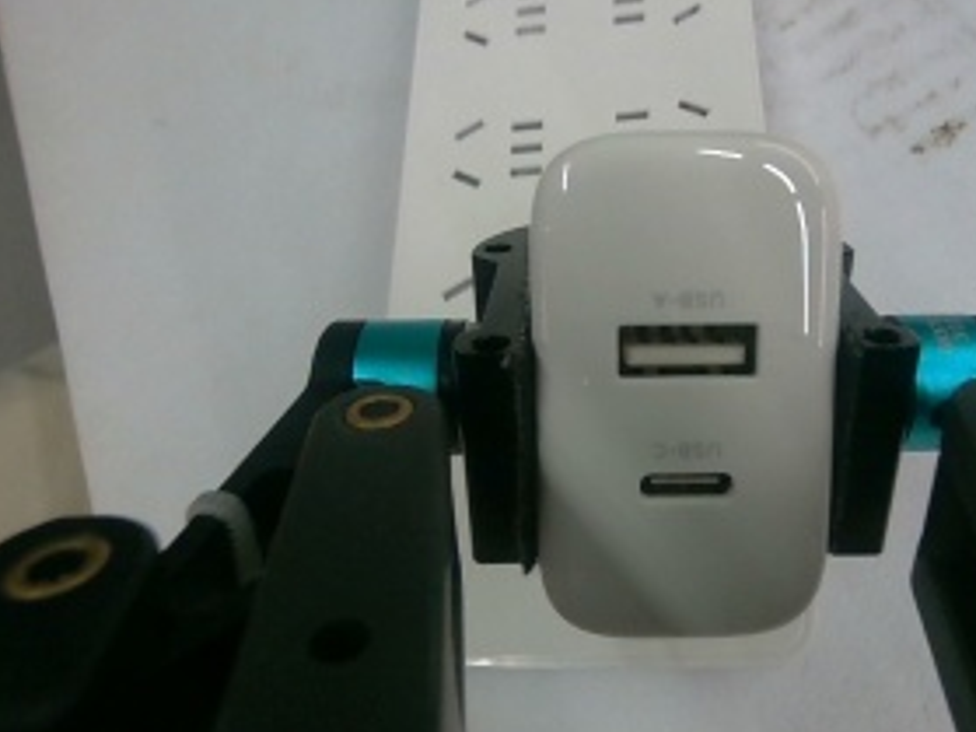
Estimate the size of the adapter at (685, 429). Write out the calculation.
Real span ≈ 6.0 cm
Edges: (685, 134), (685, 635)
Apparent span = 635 - 134 = 501 px
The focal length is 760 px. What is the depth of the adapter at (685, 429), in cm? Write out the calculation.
Distance from the camera = focal length * real span / apparent span = 760 * 6.0 / 501 = 9.1 cm
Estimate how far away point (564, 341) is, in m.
0.088
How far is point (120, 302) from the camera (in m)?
0.216
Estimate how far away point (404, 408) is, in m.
0.078
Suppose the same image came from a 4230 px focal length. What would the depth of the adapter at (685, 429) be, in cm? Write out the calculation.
Distance from the camera = focal length * real span / apparent span = 4230 * 6.0 / 501 = 50.7 cm
